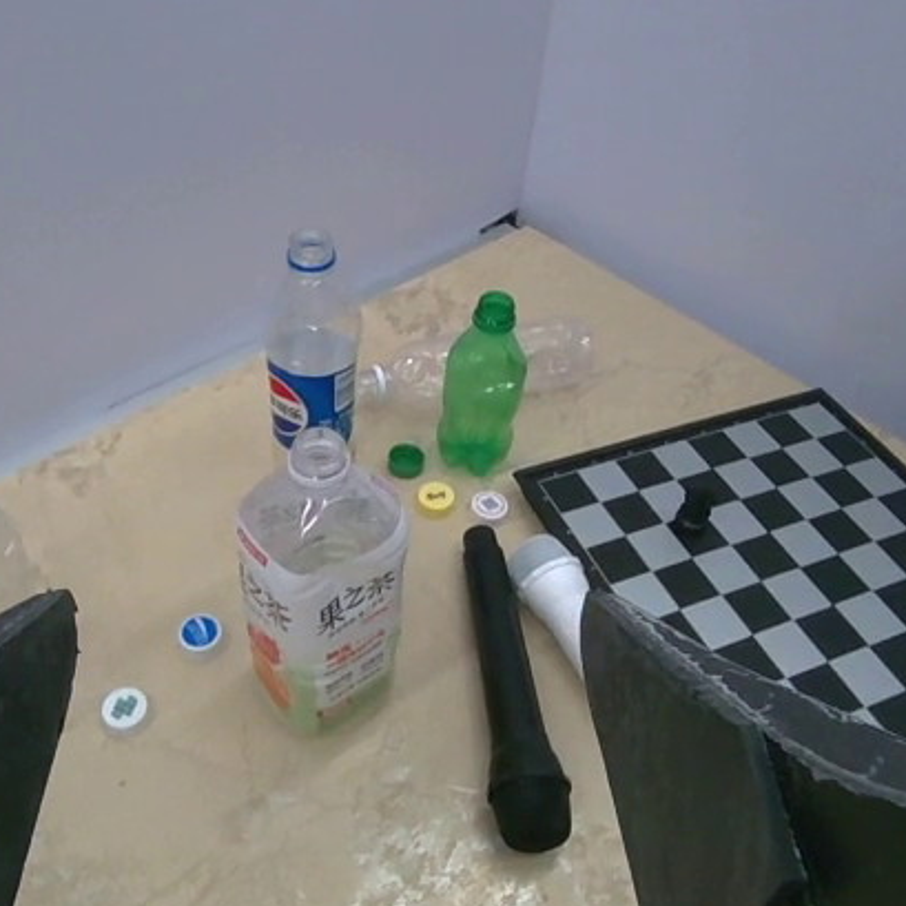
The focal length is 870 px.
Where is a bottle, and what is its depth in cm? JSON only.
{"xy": [322, 526], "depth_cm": 43.5}
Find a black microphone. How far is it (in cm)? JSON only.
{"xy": [528, 789], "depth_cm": 48.7}
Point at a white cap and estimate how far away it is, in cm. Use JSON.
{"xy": [125, 707], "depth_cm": 55.2}
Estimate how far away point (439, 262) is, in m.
0.95
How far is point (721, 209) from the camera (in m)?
0.83
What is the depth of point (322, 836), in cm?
51.0
